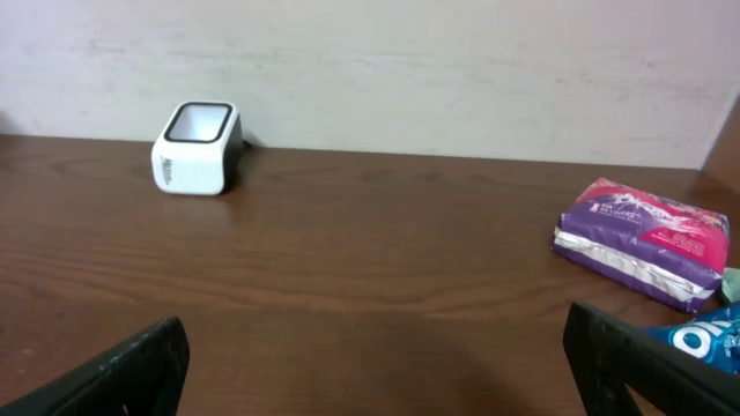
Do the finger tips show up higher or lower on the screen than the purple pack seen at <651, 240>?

In the photo, the finger tips appear lower than the purple pack seen at <651, 240>.

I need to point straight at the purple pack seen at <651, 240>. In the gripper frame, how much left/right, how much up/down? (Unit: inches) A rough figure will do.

To line the gripper up with the purple pack seen at <651, 240> in its own frame, it should move 10 in right and 4 in down.

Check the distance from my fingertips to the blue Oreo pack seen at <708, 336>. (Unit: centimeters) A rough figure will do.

About 31 cm straight-line.

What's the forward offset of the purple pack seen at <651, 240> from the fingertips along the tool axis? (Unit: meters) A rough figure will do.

About 0.22 m, forward only.

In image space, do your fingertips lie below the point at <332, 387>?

No.

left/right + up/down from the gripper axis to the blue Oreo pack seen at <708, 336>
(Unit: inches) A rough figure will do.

The gripper should go 10 in right and 5 in down.

